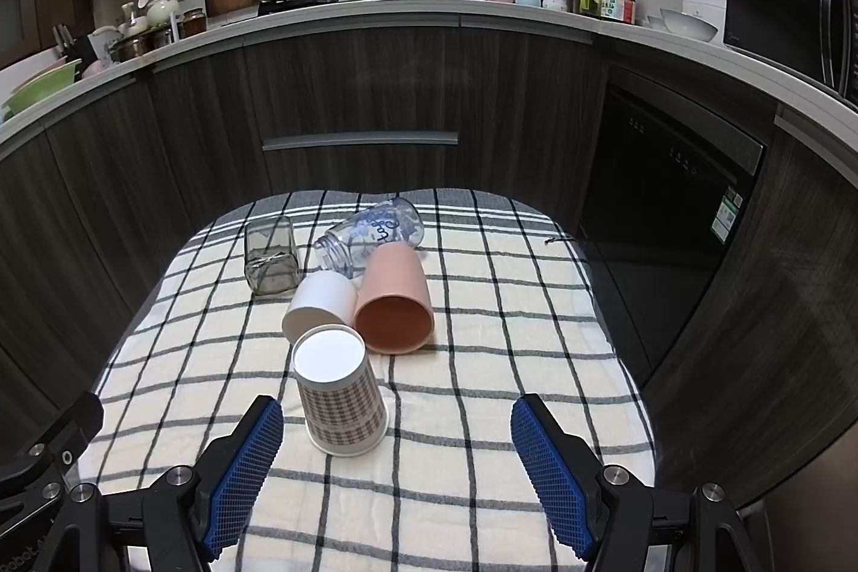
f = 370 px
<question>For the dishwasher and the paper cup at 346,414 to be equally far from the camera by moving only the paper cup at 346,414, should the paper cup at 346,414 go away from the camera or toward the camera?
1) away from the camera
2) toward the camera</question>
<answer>1)</answer>
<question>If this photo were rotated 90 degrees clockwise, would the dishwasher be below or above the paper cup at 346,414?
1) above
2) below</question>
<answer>2)</answer>
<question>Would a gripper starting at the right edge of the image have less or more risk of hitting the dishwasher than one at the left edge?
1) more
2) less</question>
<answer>1)</answer>
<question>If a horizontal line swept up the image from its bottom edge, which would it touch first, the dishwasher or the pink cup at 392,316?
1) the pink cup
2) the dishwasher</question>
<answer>1)</answer>
